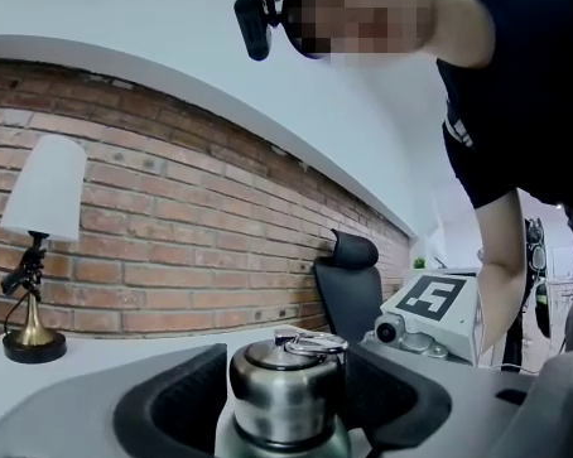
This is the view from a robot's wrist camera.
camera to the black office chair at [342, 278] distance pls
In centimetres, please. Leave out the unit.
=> 74.7
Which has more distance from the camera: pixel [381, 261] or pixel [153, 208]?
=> pixel [381, 261]
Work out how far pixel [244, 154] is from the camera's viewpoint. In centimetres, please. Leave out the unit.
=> 64.5
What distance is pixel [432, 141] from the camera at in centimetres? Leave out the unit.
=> 170.5
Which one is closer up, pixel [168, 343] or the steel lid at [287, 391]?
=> steel lid at [287, 391]
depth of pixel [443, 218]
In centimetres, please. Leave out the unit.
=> 203.4
